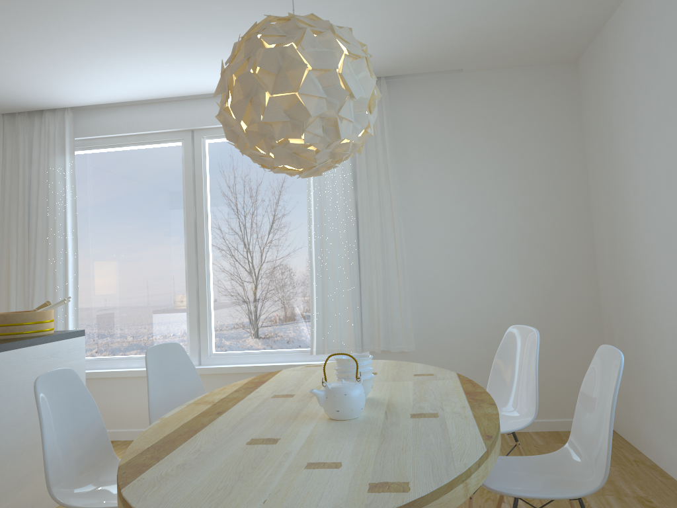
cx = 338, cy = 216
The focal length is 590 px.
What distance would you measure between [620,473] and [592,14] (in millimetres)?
2706

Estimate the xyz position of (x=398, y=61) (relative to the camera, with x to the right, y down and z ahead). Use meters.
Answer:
(0.43, -1.12, 4.22)

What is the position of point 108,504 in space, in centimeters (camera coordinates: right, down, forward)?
(-79, 99, 201)

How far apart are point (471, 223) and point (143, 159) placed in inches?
108

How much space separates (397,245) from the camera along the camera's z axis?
4.40 metres

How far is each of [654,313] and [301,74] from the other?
99.3 inches

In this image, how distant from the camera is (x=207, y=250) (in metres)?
4.75

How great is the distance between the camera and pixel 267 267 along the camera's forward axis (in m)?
4.69

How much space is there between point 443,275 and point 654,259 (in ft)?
4.99

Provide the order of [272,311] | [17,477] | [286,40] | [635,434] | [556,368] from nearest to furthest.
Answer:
[286,40], [17,477], [635,434], [556,368], [272,311]

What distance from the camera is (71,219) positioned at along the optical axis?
4809 mm

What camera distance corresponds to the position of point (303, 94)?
6.58 ft

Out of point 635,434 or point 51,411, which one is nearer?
point 51,411

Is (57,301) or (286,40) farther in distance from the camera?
(57,301)

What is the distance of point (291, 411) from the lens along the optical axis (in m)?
2.09

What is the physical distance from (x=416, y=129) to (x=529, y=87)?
2.96 feet

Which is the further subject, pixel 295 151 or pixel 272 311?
pixel 272 311

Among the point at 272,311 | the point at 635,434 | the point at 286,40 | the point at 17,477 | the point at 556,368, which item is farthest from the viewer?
the point at 272,311

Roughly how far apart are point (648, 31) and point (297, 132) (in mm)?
2206

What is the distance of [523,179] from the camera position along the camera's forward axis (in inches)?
173

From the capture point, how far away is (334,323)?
4.38 metres

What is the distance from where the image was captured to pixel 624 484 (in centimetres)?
313

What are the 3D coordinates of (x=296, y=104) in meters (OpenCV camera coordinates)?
(-0.14, -0.39, 2.01)
